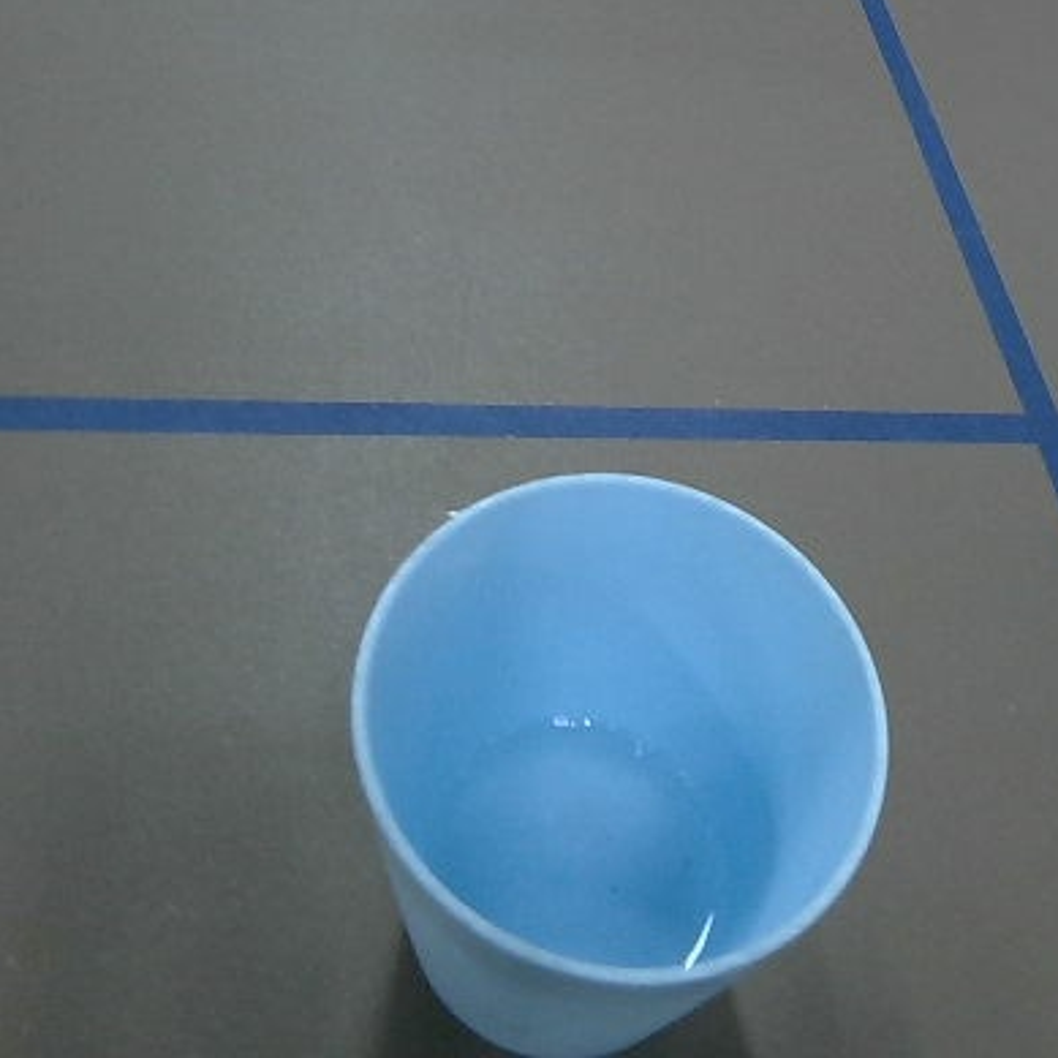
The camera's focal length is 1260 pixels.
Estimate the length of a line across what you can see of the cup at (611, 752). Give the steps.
Actual span ≈ 7.5 cm
Edges: (379, 830), (872, 666)
Span in the image = √((872 - 379)² + (830 - 666)²) = 520 px
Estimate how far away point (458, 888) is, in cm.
23.2
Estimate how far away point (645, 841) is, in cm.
23.9
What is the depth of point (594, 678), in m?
0.237
